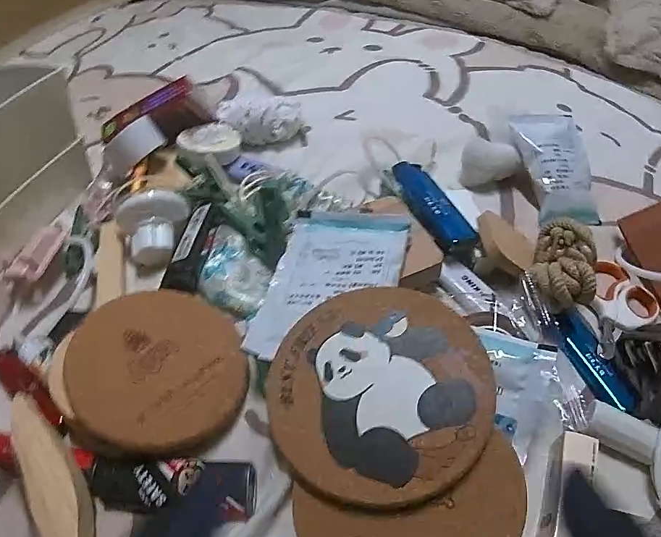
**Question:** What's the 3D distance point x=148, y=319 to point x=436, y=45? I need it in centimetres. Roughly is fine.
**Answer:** 53 centimetres

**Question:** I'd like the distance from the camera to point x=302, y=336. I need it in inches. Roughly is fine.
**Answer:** 8 inches

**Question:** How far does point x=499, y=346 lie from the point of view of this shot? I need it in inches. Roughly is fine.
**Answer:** 8 inches

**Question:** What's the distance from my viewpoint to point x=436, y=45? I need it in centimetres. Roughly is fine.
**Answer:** 56 centimetres

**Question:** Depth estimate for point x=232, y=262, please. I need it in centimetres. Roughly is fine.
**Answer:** 27 centimetres

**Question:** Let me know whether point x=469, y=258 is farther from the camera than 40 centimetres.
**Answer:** no

